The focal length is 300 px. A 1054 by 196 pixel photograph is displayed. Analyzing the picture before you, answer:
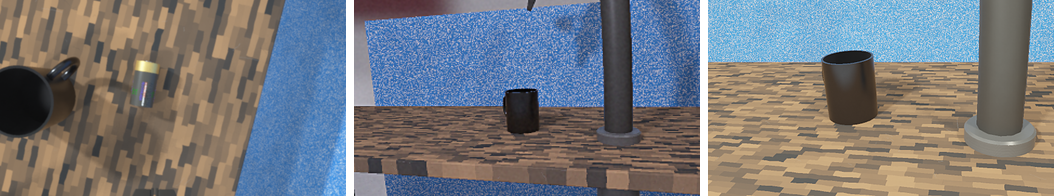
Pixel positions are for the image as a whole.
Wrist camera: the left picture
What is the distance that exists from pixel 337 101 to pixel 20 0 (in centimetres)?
61.3

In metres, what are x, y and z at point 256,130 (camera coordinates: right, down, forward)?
(0.277, 0.108, 1.019)

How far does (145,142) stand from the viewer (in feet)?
1.430

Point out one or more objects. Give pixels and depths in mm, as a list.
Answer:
- mug (29, 98): 416 mm
- battery (144, 84): 398 mm

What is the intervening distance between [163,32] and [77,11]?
0.127 meters

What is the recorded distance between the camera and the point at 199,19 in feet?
1.413

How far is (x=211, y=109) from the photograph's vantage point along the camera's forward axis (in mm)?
440

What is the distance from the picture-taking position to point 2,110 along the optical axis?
360mm

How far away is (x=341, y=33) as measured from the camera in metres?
0.678

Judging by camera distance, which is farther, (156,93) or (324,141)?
(324,141)

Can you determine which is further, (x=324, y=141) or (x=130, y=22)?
(x=324, y=141)

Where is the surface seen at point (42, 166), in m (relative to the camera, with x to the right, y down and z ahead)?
(-0.189, 0.100, 0.427)

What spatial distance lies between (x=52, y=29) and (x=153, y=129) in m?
0.204

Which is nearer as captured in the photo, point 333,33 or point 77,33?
point 77,33

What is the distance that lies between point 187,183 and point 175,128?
8.3cm

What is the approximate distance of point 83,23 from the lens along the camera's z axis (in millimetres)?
419

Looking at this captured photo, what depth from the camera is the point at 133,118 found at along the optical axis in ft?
1.418

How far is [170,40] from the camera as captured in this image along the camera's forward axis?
1.409 ft
